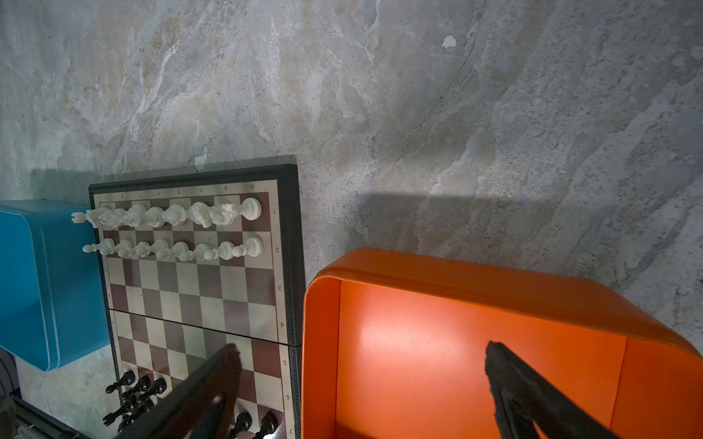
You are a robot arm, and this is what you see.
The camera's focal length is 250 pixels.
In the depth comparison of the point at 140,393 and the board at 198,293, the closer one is the board at 198,293.
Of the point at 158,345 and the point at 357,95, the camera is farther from the point at 158,345.
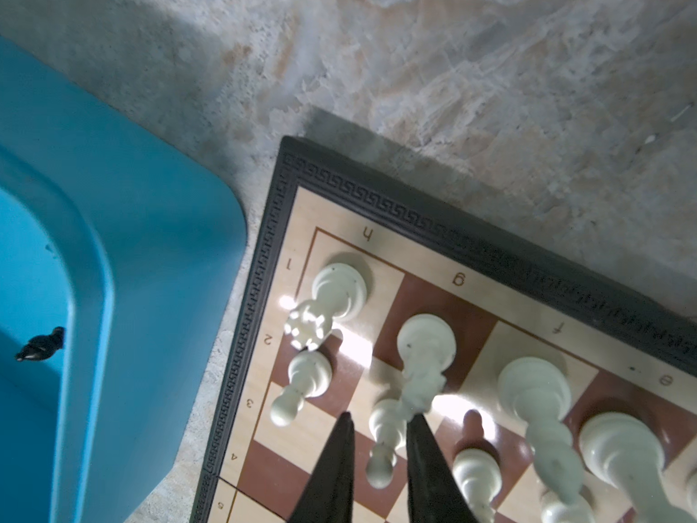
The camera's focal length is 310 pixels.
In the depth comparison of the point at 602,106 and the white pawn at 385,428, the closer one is the point at 602,106.
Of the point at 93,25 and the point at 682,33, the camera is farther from the point at 93,25.
